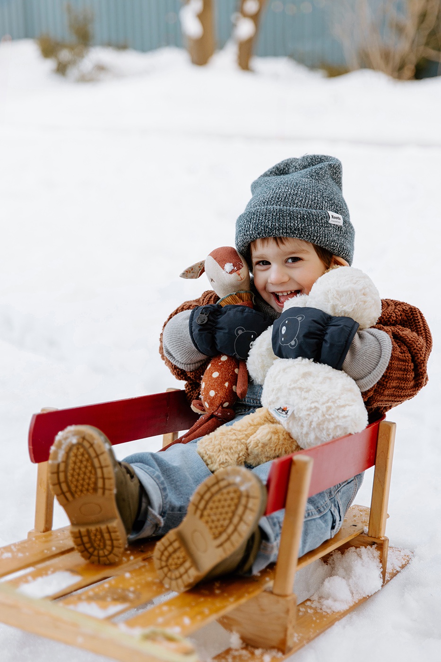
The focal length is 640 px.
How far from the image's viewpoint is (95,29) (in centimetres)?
600

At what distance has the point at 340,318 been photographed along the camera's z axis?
130cm

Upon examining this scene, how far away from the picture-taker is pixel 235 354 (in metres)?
1.50

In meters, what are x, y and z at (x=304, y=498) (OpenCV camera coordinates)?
(0.14, 0.28, 1.08)

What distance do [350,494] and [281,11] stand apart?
5.30m

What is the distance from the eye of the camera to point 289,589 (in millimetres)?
1111

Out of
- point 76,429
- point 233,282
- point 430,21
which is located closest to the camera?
point 76,429

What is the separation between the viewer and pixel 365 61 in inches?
234

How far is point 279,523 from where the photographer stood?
1.17 metres

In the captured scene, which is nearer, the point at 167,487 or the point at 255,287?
the point at 167,487

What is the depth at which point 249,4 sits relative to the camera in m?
5.64

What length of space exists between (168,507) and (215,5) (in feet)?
18.2

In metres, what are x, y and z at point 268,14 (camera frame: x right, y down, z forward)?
(0.43, -2.84, 5.75)

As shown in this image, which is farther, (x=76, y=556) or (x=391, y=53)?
(x=391, y=53)

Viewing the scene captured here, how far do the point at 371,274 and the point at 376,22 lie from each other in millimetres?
3909

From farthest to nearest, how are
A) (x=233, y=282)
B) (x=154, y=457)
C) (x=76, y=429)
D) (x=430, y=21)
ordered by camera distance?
1. (x=430, y=21)
2. (x=233, y=282)
3. (x=154, y=457)
4. (x=76, y=429)

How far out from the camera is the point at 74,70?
6.03m

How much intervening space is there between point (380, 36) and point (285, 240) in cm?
520

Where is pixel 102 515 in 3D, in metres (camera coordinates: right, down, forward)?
(-0.20, 0.31, 1.09)

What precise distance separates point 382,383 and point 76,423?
0.66m

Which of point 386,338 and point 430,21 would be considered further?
point 430,21

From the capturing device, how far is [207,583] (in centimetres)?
110

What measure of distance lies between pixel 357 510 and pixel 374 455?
28cm
